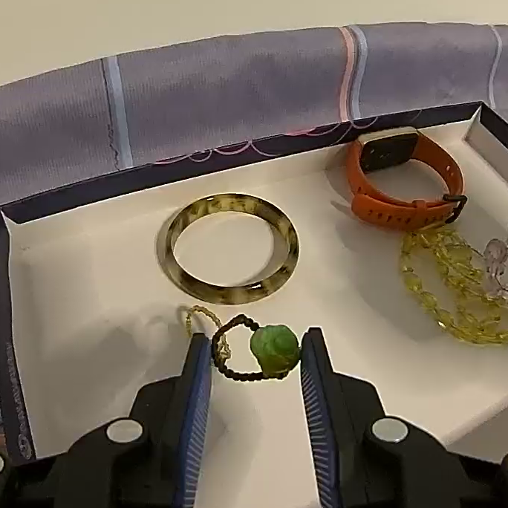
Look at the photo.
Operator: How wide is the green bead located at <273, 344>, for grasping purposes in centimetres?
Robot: 1.3
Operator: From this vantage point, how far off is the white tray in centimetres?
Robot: 19.1
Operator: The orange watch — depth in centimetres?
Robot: 25.0
